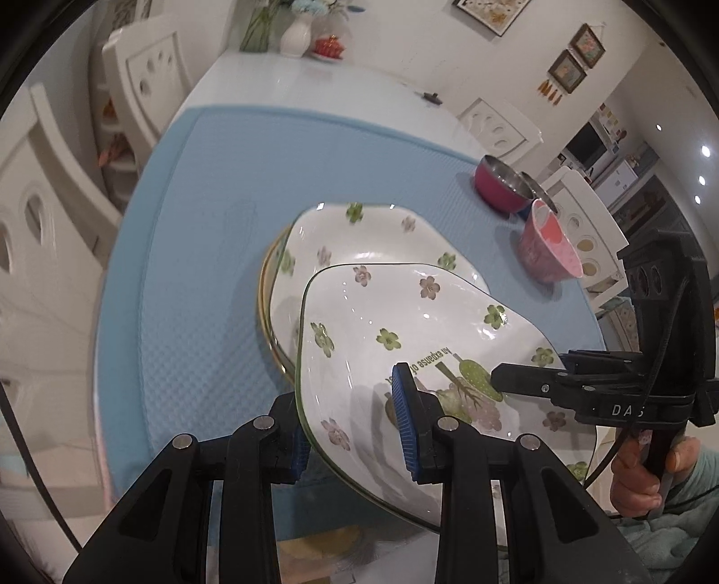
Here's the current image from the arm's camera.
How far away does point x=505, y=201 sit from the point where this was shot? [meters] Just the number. 0.389
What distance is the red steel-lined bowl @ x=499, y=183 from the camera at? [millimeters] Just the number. 375
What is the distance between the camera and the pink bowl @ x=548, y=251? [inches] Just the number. 12.5
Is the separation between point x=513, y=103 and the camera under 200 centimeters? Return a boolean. true
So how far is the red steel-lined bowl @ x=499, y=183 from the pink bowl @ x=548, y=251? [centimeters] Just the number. 13.9
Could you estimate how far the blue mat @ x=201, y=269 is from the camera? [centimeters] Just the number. 18.2
